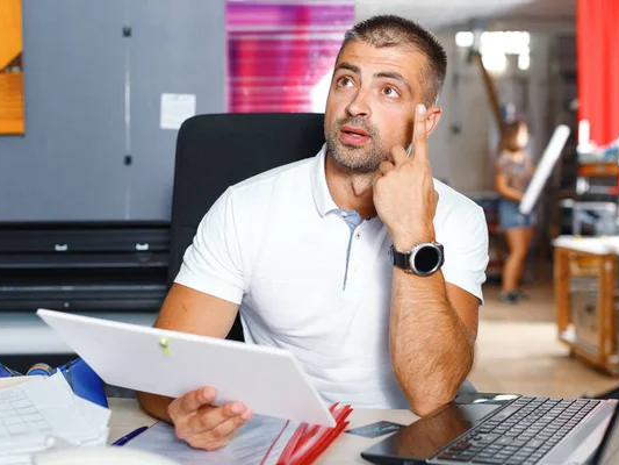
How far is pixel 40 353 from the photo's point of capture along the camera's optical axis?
218cm

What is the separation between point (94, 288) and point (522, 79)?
8.53 m

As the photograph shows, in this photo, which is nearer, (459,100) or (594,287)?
(594,287)

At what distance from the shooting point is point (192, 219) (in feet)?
5.38

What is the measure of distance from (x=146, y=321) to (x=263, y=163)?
0.81 metres

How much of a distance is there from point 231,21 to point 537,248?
302 inches

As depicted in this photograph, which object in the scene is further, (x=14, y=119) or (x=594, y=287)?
(x=594, y=287)

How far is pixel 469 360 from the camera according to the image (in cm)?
132

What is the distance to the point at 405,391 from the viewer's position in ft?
4.10

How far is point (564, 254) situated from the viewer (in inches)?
183

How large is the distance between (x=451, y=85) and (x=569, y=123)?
5.22 feet

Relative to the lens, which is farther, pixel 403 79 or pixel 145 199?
pixel 145 199

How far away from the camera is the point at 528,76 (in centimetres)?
989

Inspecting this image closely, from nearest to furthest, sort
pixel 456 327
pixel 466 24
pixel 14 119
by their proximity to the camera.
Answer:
1. pixel 456 327
2. pixel 14 119
3. pixel 466 24

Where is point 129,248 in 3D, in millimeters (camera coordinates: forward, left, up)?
(2315, 509, -44)

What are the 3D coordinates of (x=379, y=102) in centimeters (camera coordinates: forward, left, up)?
(150, -13, 24)

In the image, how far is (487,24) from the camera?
9065mm

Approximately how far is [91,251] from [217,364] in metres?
1.59

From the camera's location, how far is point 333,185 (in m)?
1.53

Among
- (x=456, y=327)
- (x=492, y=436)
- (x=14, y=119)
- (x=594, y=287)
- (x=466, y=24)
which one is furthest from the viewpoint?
(x=466, y=24)

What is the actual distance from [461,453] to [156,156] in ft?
6.16

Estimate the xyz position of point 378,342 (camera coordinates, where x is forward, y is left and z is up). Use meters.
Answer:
(1.43, -0.12, -0.19)

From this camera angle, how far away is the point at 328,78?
10.5 ft
